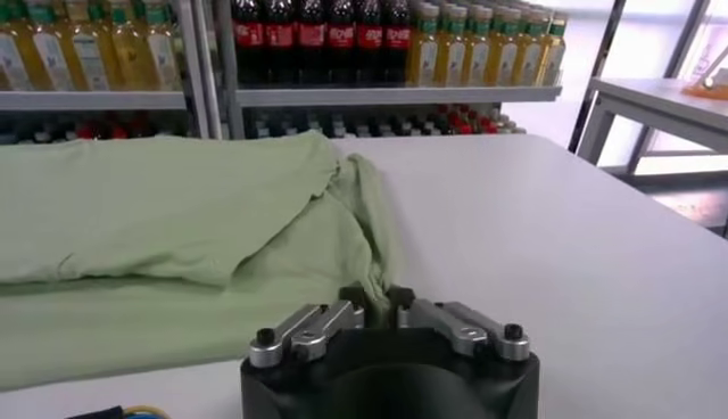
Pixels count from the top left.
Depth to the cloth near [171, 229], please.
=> about 27.0 centimeters
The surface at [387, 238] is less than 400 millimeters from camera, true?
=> yep
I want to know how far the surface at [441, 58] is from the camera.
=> about 96.5 centimeters
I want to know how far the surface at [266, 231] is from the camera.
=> about 27.0 centimeters
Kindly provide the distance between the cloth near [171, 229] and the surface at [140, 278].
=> about 4.8 centimeters
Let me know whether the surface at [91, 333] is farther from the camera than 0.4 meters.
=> nope
